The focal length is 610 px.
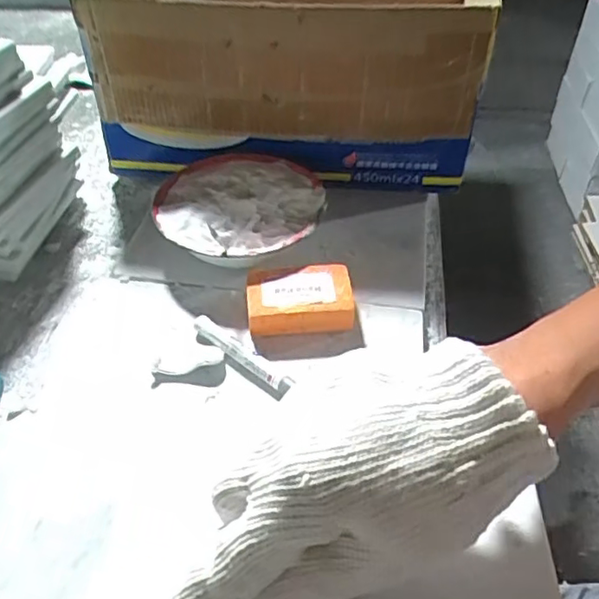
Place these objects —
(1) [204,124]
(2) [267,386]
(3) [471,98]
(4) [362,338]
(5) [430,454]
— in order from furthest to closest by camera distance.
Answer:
(1) [204,124], (3) [471,98], (4) [362,338], (2) [267,386], (5) [430,454]

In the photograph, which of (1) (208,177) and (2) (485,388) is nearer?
(2) (485,388)

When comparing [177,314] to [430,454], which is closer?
[430,454]

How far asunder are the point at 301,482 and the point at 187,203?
1.465 ft

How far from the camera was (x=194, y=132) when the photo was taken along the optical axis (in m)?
0.699

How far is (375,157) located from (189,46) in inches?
8.83

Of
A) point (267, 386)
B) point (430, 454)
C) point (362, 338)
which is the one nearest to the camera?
point (430, 454)

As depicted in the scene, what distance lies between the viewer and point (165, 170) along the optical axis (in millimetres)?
737

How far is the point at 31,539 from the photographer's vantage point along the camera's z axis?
263mm

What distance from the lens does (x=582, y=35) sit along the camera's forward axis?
5.022ft

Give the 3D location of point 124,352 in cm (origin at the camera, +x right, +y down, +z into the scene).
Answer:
(-15.4, 4.7, 53.6)

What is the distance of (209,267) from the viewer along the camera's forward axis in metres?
0.594

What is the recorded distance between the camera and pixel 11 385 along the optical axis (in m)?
0.522

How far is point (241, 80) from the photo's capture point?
2.083 feet

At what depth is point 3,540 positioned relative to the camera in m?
0.262

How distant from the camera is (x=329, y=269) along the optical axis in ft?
1.801

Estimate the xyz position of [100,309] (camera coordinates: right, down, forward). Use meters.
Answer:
(-0.189, 0.009, 0.581)

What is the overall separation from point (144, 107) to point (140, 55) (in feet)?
0.181

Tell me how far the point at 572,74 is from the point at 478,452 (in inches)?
66.70

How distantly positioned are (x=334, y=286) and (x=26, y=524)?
0.330 m

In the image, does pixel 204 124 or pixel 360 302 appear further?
pixel 204 124

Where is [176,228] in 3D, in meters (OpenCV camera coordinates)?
(-0.117, -0.068, 0.577)

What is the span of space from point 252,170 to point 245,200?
0.053 meters
